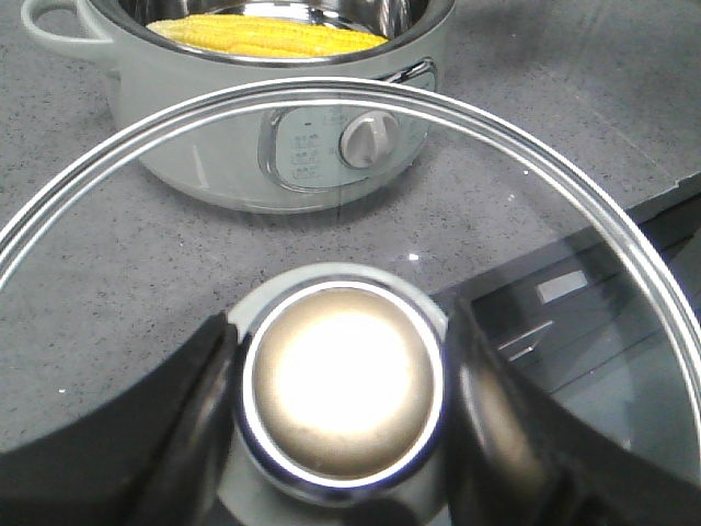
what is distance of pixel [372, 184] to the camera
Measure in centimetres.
36.5cm

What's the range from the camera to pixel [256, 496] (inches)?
4.0in

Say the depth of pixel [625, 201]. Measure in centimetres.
42.7cm

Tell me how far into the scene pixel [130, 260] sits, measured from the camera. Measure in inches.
14.0in

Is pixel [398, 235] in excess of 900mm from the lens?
no

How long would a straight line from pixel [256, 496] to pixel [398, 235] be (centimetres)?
29.4cm

